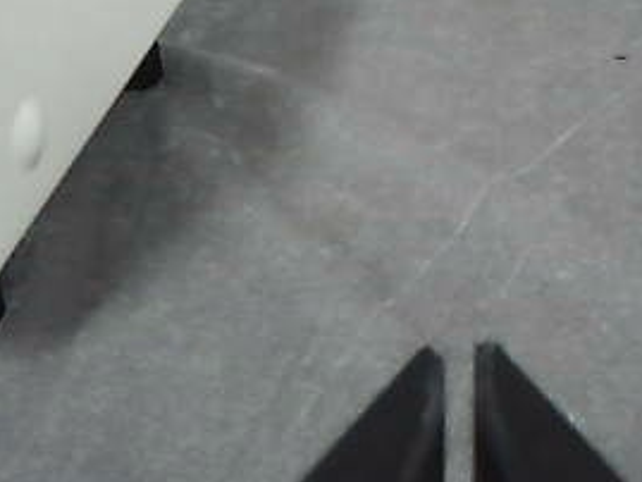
Operator: How far is the spot at pixel (75,306) from where the picture was taken?
Robot: about 32.8 cm
Operator: Depth to the spot at pixel (449,204), please.
Robot: about 35.5 cm
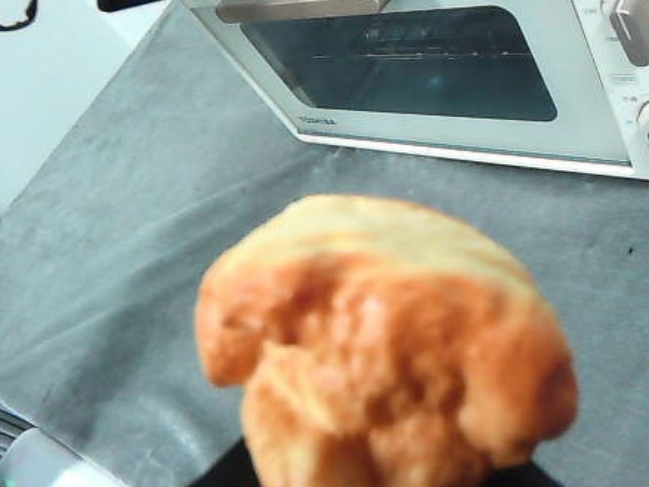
Operator: How far is the golden-orange bread at (388,366) from where the picture was taken?
Robot: about 7.3 cm
Operator: Depth to the spot at pixel (9,369), please.
Robot: about 66.7 cm
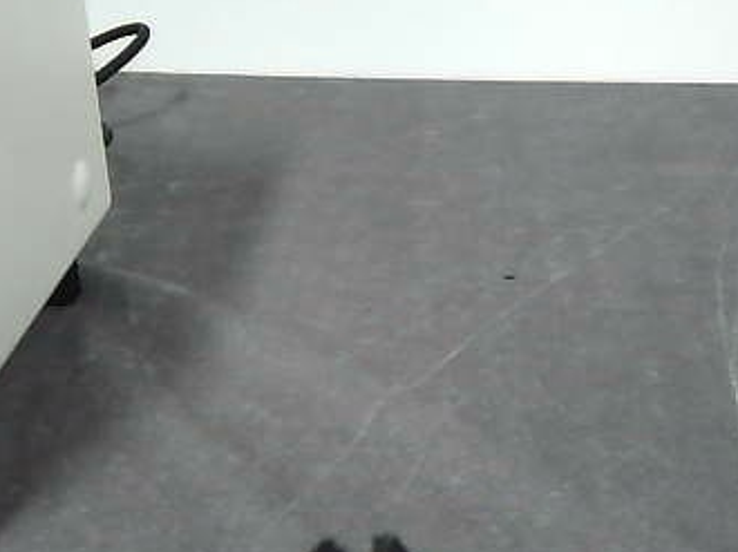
Operator: How far is the spot at pixel (70,141) from where the picture was taken?
Robot: about 37.4 cm
Operator: Depth to the spot at pixel (437,155), please.
Robot: about 57.7 cm
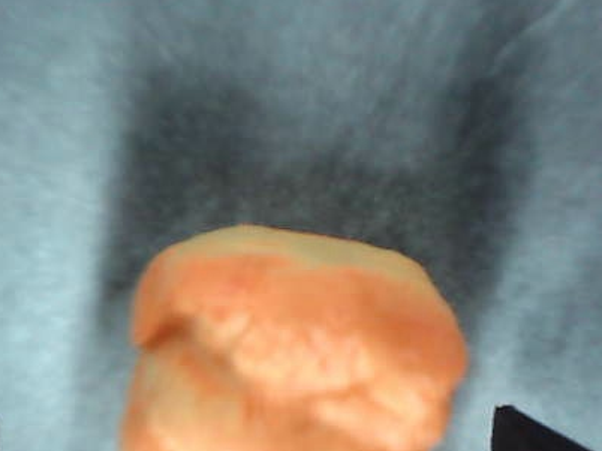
Operator: How far is the golden-orange bread at (291,435) from where the picture was taken?
Robot: about 10.5 cm
Operator: Depth to the spot at pixel (559,391), please.
Robot: about 14.0 cm
